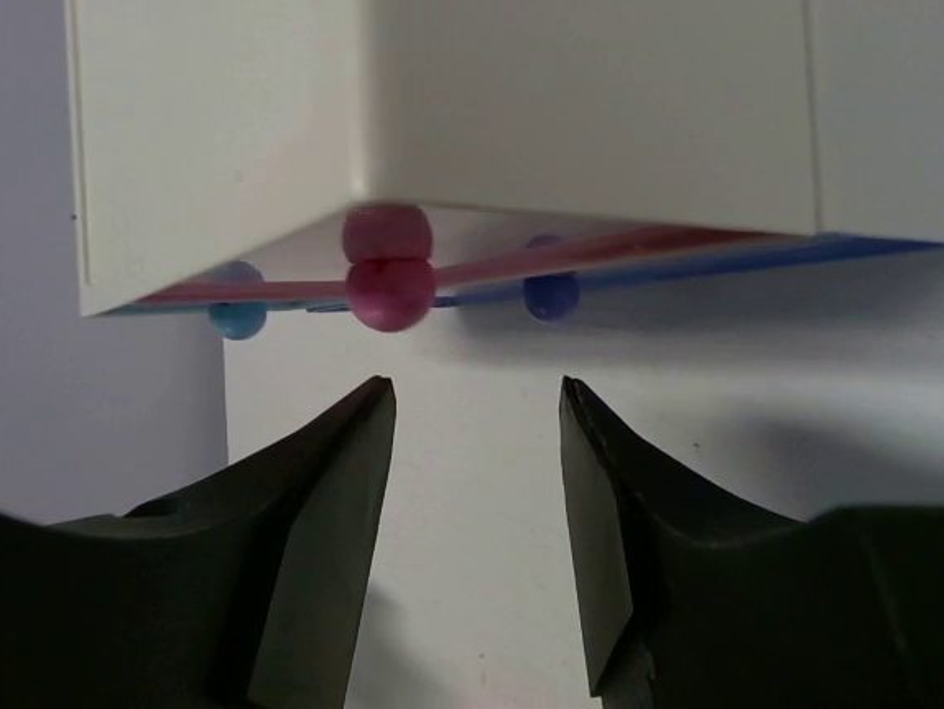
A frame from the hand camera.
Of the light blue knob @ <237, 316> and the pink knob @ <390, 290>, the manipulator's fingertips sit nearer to the pink knob.
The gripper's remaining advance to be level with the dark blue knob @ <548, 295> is 6cm.
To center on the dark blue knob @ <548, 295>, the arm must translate right.
